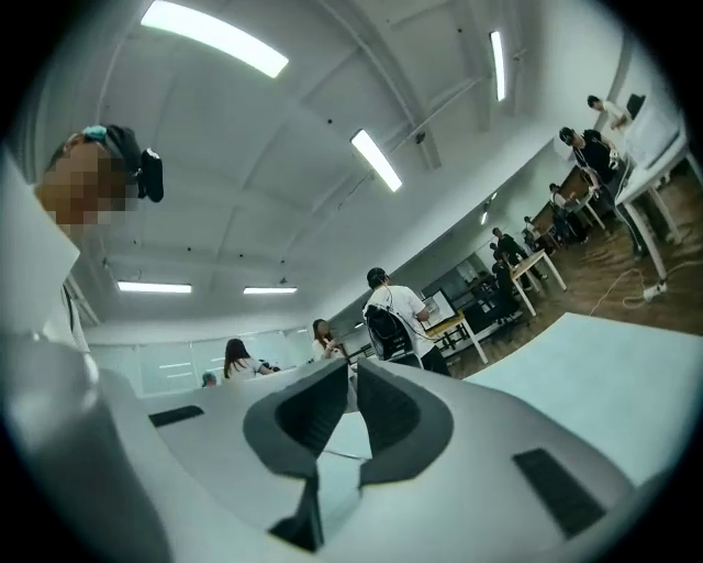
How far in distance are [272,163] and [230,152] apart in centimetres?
66.2

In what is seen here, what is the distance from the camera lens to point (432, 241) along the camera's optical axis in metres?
3.297

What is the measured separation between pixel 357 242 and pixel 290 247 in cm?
174.1

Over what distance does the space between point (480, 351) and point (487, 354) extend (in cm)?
34.1

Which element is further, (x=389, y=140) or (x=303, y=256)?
(x=303, y=256)

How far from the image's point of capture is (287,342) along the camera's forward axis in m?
4.557

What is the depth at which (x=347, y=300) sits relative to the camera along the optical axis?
4.500 m

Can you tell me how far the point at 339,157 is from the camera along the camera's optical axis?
8.265ft

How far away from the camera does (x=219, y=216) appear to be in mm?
2374

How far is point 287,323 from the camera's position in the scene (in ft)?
16.027

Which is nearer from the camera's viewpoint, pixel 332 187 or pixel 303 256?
pixel 332 187

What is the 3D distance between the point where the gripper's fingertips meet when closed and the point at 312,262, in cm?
489.7

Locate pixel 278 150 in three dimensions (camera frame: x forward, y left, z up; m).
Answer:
(1.992, 1.069, 1.922)

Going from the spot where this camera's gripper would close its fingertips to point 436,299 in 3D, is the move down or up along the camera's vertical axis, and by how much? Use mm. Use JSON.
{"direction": "down", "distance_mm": 255}

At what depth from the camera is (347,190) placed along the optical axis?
127.00 inches

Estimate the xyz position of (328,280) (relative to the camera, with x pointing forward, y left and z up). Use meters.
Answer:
(4.925, 0.640, -0.046)

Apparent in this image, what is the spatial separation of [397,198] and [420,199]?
0.573m

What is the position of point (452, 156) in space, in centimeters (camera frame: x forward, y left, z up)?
(297.6, -235.0, 284.0)

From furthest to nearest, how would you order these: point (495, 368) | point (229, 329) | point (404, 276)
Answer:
point (404, 276), point (229, 329), point (495, 368)

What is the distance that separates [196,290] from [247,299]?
145.3cm

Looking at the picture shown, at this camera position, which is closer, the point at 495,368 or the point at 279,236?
the point at 495,368

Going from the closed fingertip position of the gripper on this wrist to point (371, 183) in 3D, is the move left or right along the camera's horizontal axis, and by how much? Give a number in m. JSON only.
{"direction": "right", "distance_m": 0.467}

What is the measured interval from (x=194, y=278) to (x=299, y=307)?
320.7cm

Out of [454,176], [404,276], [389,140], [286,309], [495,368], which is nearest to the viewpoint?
[495,368]

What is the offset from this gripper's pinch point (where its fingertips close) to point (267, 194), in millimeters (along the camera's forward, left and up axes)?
(2433, 1437, 1540)

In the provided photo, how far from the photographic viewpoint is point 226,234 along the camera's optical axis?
9.056ft

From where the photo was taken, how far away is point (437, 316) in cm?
247.1
